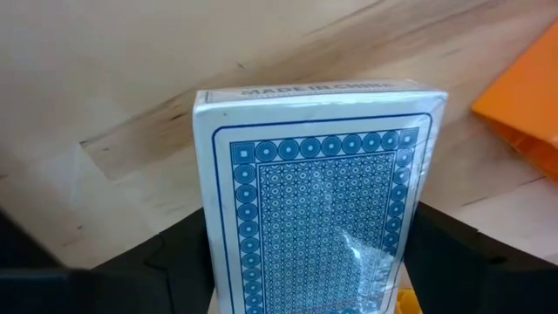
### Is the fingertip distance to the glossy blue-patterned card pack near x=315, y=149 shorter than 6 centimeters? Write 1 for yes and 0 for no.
1

